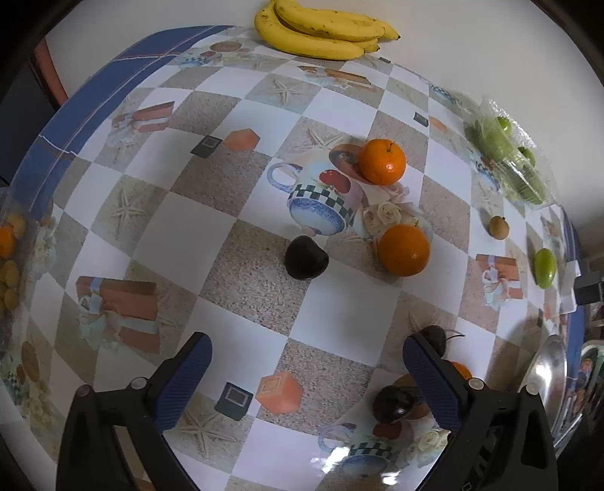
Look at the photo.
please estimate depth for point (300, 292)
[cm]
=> 15.7 centimetres
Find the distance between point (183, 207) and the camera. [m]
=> 0.157 metres
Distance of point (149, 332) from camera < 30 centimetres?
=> Yes
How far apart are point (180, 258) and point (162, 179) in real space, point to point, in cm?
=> 7.6 centimetres
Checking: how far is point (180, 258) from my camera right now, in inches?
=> 5.9 inches
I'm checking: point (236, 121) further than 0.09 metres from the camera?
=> Yes
